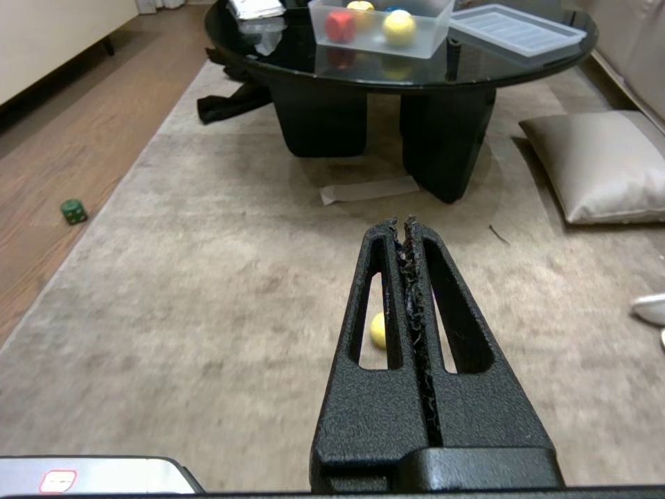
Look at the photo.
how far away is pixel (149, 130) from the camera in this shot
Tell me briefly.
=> The depth is 1.537 m.
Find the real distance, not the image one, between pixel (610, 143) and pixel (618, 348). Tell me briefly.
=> They're about 0.576 m apart.
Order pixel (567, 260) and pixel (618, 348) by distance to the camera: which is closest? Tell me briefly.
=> The nearer one is pixel (618, 348).
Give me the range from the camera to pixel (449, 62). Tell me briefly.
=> The camera is 0.824 m from pixel (449, 62).
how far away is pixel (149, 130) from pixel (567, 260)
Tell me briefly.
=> Roughly 1.342 m.
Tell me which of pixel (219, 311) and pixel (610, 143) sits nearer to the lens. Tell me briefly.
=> Going with pixel (219, 311).
